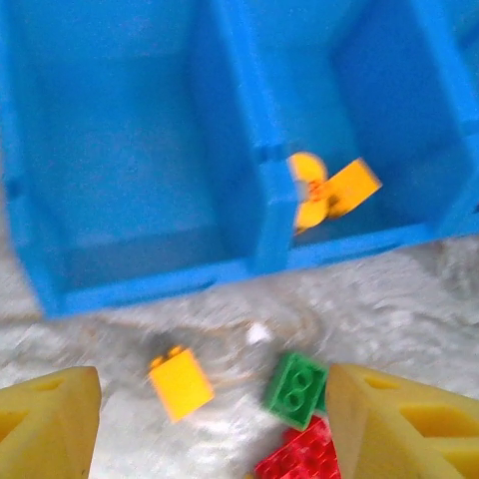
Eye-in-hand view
Input: I need to center on the yellow lego. Shift left or right? Tell me briefly.
Output: Confirmed: left.
Input: Distance from the jaw tips to the yellow lego along the approach axis (cm)? Tell me briefly.
Output: That'd be 13.5 cm.
